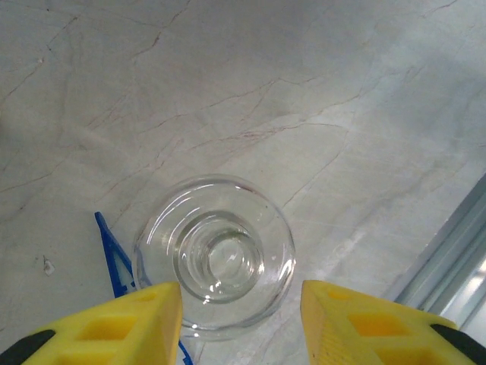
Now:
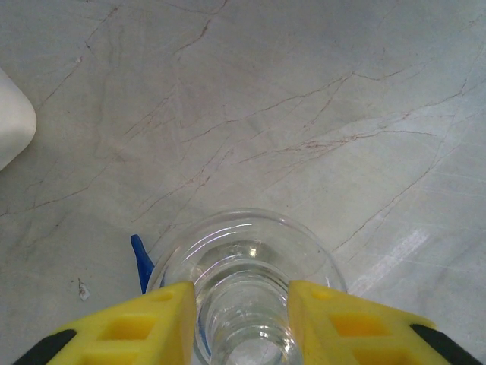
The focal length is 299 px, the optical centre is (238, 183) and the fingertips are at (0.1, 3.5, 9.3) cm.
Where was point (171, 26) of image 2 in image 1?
[127, 35]
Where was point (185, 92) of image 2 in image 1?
[141, 91]
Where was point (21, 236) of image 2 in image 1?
out of view
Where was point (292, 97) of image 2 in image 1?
[231, 97]
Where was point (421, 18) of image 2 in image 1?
[327, 39]
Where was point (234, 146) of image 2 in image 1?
[184, 136]
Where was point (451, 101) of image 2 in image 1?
[352, 101]
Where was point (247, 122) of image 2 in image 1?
[195, 116]
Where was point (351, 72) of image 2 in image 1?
[277, 78]
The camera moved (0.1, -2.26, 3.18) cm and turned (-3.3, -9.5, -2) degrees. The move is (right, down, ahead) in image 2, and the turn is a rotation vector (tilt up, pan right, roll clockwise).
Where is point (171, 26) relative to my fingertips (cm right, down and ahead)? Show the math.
Same point in image 1: (127, 35)
Lens distortion: small
With the camera's turn undone = (127, 35) rotated by (3.3, 9.5, 2) degrees = (183, 17)
Parallax in x = 183 - 171 = 12 px
Pixels from centre = 183 - 238 = -55 px
Depth = (focal length * move right - pixels from centre * move ahead) / parallax = (299 * 0.1 - (-55) * 3.18) / 12 = (29.9 - (-174.9)) / 12 = 204.8 / 12 = 17.1 cm
Right of the camera = (x - centre x) * depth / focal length = (171 - 238) * 17.1 / 299 = -3.8 cm
Down from the camera = (y - centre y) * depth / focal length = (26 - 183) * 17.1 / 299 = -9.0 cm
Offset = (right, down, depth) - fingertips = (-3.8, -9.0, 17.1) - (0.1, 3.5, 9.3) = (-3.9, -12.5, 7.8) cm
Would closing now pinch that exact spot? no
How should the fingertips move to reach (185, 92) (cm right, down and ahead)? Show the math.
Same point in image 1: (141, 91)
Lens distortion: small
With the camera's turn undone = (141, 91) rotated by (3.3, 9.5, 2) degrees = (196, 73)
Parallax in y = 73 - 92 = -19 px
Pixels from centre = 73 - 183 = -110 px
Depth = (focal length * move down - pixels from centre * move ahead) / parallax = (299 * (-2.26) - (-110) * 3.18) / (-19) = (-675.74 - (-349.8)) / (-19) = -325.94 / (-19) = 17.2 cm
Right of the camera = (x - centre x) * depth / focal length = (185 - 238) * 17.2 / 299 = -3.0 cm
Down from the camera = (y - centre y) * depth / focal length = (92 - 183) * 17.2 / 299 = -5.2 cm
Offset = (right, down, depth) - fingertips = (-3.0, -5.2, 17.2) - (0.1, 3.5, 9.3) = (-3.1, -8.7, 7.9) cm
Would closing now pinch that exact spot? no
